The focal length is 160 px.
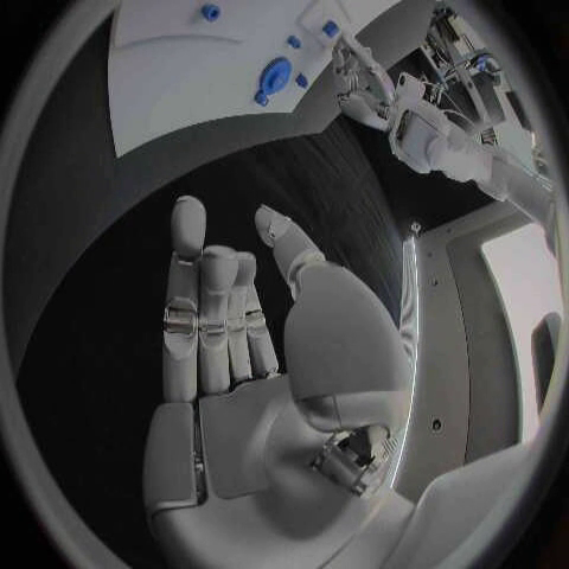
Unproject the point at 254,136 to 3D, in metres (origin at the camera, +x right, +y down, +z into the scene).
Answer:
(-0.062, -0.291, 0.330)

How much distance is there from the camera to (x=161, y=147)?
0.520 feet

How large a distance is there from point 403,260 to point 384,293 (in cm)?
116.8

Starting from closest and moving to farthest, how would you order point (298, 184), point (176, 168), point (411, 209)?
point (176, 168) < point (298, 184) < point (411, 209)

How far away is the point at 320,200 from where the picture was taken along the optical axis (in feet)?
3.552

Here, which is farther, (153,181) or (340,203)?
(340,203)

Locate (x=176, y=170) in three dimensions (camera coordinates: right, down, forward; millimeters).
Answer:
(-183, -161, 220)

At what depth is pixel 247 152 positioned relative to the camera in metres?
0.793

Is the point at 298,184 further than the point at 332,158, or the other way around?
the point at 332,158

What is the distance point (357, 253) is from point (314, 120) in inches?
37.89

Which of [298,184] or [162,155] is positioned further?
[298,184]

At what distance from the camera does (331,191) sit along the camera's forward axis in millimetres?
1198

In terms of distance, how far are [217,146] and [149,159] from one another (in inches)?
5.74

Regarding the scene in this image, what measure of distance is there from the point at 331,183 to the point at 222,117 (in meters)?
1.254

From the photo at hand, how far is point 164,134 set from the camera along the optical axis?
0.139m

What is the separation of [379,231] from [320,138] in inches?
43.08

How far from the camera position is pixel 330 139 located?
146.3 centimetres

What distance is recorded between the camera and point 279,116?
318 mm

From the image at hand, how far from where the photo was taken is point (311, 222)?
0.978m

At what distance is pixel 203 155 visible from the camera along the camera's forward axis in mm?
252

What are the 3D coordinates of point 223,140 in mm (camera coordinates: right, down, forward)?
(-112, -229, 259)

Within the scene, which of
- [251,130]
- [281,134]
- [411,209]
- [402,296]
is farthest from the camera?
[411,209]

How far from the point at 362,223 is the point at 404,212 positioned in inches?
71.20
